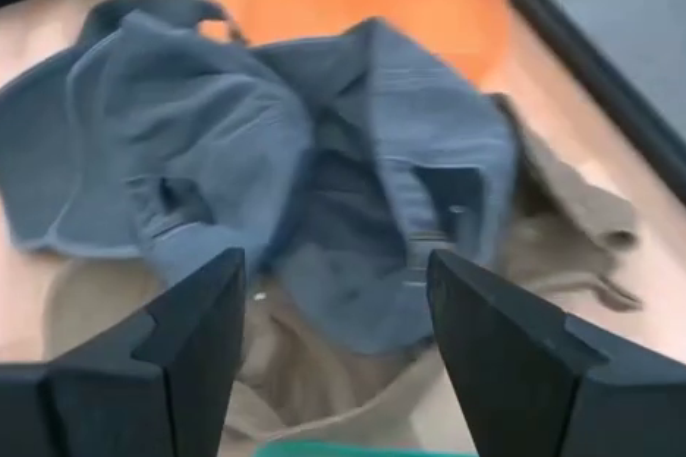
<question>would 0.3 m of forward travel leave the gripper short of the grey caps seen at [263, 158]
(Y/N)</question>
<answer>N.</answer>
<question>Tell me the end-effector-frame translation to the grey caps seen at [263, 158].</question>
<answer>Left by 0.028 m, then down by 0.020 m, then forward by 0.176 m.</answer>
